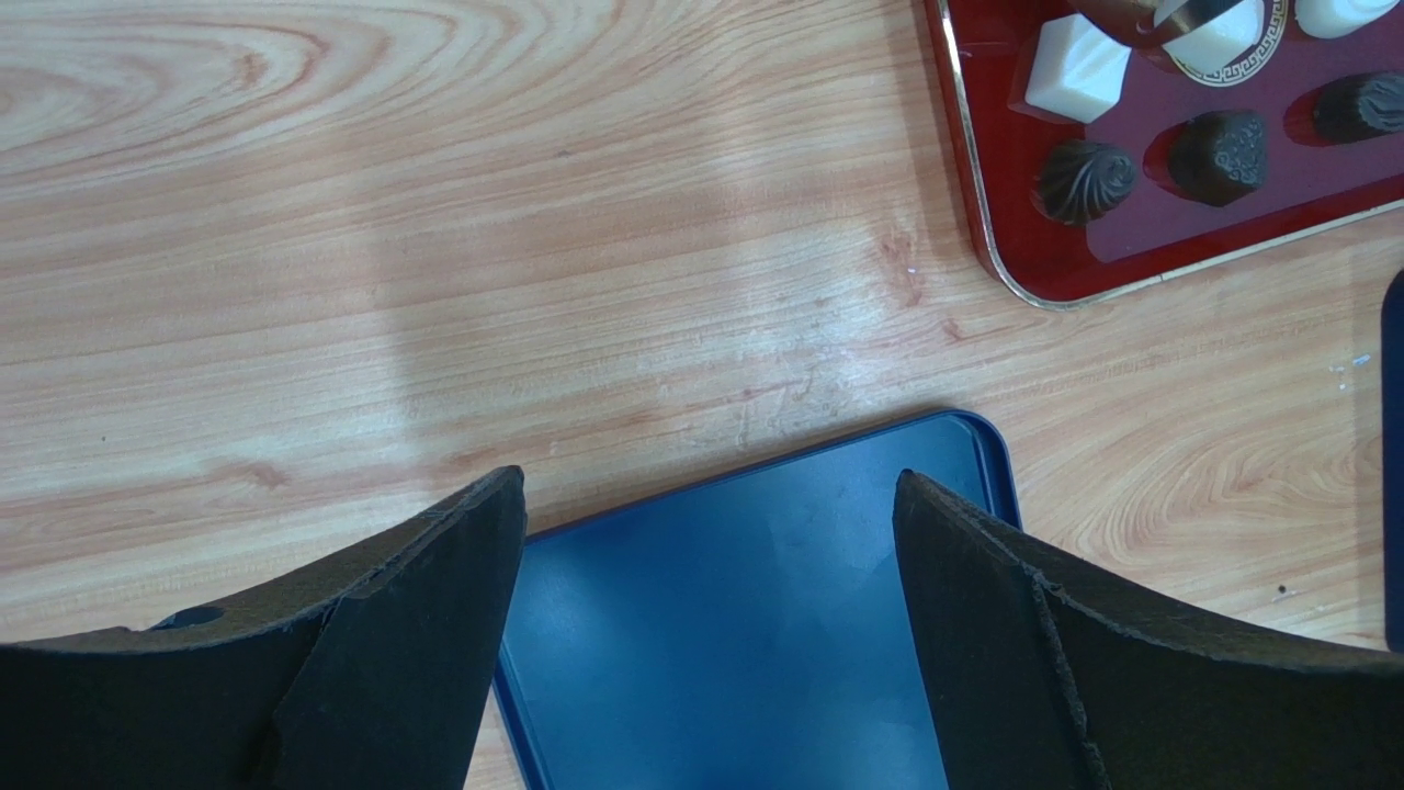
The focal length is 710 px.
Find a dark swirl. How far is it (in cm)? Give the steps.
Location: (1089, 171)
Edges: (1042, 169), (1125, 197)
Size in pixels = √((1125 − 1042)² + (197 − 169)²) = 88 px
Physical size ≈ 2.8 cm
Distance = focal length × physical size / size in pixels = 710 × 2.8 / 88 = 22.6 cm
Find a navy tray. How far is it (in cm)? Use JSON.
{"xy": [709, 656], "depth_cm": 24.7}
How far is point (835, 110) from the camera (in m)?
0.230
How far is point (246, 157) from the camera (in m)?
0.197
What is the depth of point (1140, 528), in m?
0.278
